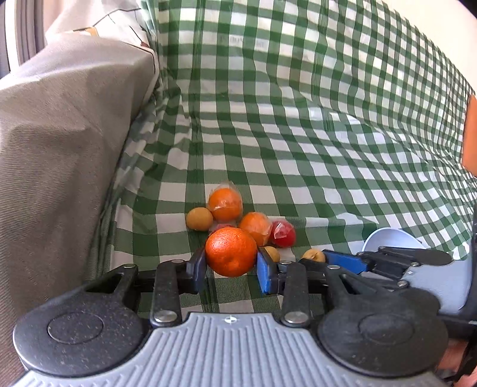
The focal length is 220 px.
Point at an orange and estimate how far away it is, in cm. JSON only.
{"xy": [231, 250], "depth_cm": 14.0}
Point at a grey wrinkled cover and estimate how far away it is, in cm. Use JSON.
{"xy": [68, 106], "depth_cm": 14.1}
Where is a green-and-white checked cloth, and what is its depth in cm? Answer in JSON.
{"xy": [330, 110], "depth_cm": 49.0}
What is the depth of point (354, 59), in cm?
46.1
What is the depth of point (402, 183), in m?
0.41
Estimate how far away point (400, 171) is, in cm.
44.2
